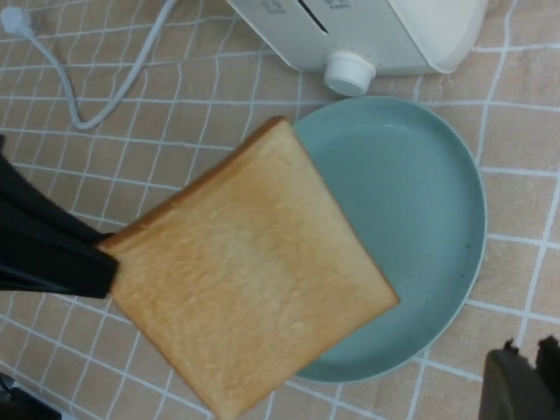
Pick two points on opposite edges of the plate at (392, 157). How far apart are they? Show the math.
True size: about 17.0 cm
Edge pixels: (390, 97), (393, 368)
Size in the image = sqrt((393 - 390)^2 + (368 - 97)^2) = 271 px
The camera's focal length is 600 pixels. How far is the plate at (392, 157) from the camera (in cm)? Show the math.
Depth = focal length * true size / size in the image = 600 * 17.0 / 271 = 37.6 cm
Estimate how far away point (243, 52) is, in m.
0.499
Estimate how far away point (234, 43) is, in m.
0.508
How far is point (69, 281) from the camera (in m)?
0.270
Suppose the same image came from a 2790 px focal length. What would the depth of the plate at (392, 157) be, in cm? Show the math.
Depth = focal length * true size / size in the image = 2790 * 17.0 / 271 = 175.0 cm
